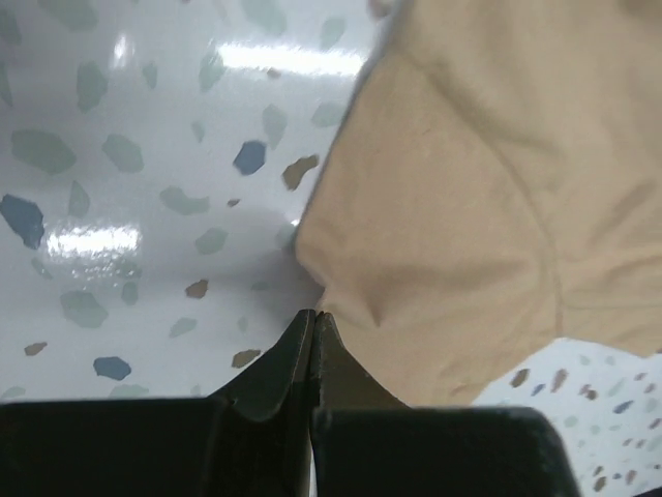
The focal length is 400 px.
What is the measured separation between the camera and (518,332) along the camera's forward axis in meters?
0.250

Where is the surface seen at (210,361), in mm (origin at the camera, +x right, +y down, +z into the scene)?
(-62, 54, 197)

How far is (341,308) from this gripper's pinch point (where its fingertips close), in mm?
56

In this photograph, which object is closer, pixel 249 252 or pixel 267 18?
pixel 267 18

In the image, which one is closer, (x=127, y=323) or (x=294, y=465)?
(x=294, y=465)

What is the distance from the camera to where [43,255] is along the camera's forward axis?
0.158 metres

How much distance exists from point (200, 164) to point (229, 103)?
27 mm

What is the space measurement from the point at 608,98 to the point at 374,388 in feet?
0.739

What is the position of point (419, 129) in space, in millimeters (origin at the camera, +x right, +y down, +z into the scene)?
(38, -57, 189)

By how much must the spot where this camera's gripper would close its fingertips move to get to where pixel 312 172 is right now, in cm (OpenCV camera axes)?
(-0.3, -6.0, 3.3)

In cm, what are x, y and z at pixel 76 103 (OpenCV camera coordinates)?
(-9.5, -5.4, 14.4)

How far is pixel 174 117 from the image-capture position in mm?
156

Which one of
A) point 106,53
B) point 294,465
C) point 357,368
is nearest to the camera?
point 294,465

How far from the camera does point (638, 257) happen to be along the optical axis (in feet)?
0.877

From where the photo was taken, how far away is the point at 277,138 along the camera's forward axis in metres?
0.171

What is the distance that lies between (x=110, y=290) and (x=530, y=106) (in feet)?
0.704

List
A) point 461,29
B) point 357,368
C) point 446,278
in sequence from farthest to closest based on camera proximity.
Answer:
point 446,278 > point 461,29 > point 357,368

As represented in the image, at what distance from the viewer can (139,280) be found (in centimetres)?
17.3

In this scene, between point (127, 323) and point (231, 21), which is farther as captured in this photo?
point (127, 323)

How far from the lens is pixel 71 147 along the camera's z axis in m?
0.148

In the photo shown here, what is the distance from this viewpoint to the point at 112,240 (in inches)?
6.45

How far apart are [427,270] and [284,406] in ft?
0.515

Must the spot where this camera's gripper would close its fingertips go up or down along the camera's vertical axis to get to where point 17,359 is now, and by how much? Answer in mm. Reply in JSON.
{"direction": "down", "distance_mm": 21}

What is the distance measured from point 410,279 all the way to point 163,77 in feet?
0.474

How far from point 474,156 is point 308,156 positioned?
85mm

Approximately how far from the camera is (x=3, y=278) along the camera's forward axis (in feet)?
0.511

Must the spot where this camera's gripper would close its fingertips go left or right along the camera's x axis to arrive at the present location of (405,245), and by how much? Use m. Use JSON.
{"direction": "right", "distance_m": 0.043}
